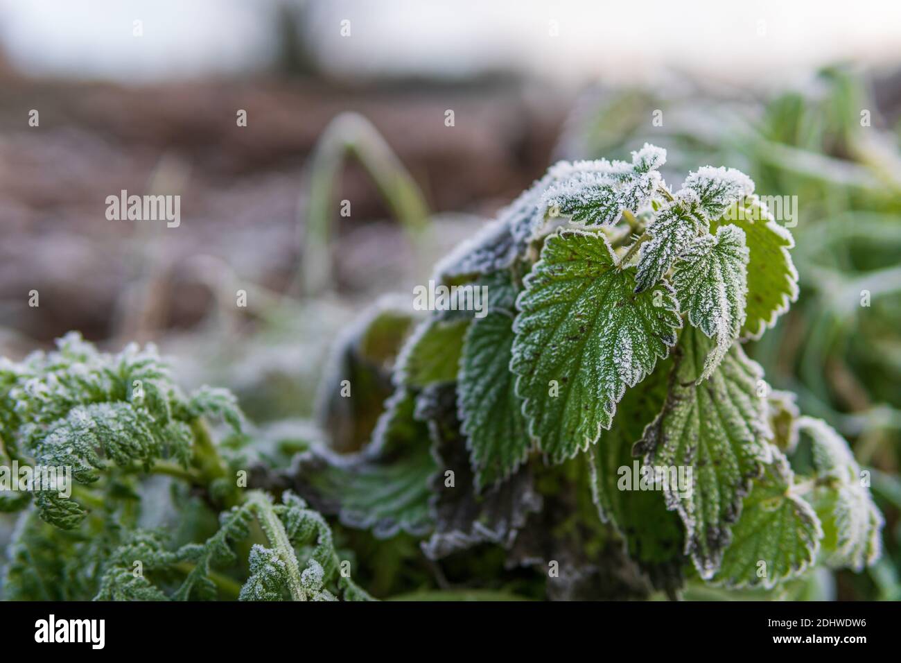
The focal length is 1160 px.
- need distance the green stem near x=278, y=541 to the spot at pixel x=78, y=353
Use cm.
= 7.0
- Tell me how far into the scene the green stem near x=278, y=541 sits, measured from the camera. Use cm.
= 26.5
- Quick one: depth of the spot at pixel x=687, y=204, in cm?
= 24.8
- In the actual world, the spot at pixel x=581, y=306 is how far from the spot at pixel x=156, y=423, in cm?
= 10.2
